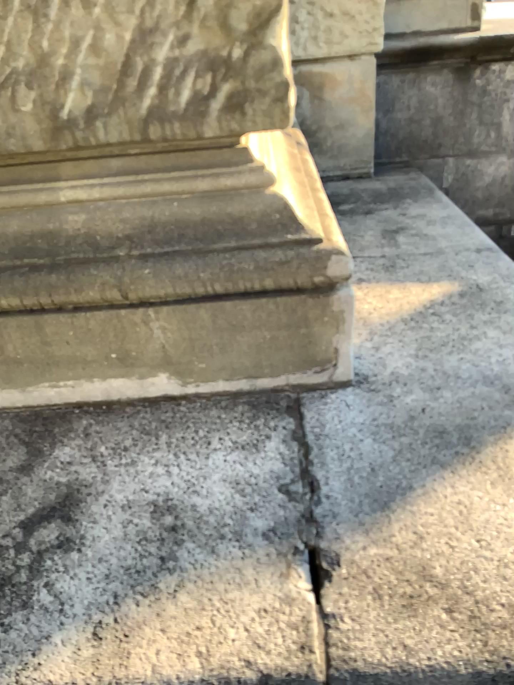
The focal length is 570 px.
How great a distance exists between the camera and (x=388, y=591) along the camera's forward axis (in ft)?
2.81

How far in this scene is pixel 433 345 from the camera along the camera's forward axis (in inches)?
56.6

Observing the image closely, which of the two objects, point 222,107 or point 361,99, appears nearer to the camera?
point 222,107

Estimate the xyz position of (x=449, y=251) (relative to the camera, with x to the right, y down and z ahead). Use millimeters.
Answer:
(672, -290, 1960)

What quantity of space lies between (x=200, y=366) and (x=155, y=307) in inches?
6.7

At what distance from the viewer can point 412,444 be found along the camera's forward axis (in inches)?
44.1

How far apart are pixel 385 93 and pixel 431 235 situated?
125 cm

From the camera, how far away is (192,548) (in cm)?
96

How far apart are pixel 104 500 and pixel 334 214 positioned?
5.45 feet

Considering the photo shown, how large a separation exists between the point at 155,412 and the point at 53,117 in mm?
651

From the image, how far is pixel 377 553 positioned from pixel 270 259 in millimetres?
589

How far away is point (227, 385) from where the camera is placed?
1.30m

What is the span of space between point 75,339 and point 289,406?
494 millimetres

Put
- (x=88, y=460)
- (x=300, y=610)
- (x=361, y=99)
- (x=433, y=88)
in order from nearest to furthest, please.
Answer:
(x=300, y=610), (x=88, y=460), (x=361, y=99), (x=433, y=88)

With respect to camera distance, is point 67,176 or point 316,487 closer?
point 316,487

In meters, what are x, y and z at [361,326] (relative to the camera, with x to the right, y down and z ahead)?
(0.29, -0.02, 1.55)

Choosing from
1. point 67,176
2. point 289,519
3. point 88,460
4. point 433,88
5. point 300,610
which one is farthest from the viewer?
point 433,88

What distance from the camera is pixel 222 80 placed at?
1078mm

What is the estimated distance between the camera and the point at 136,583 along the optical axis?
91 centimetres

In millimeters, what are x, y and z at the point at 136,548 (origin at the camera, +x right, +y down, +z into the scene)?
(-205, 366, 969)

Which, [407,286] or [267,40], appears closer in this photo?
[267,40]

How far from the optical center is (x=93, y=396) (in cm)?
131

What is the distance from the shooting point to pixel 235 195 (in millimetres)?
1224
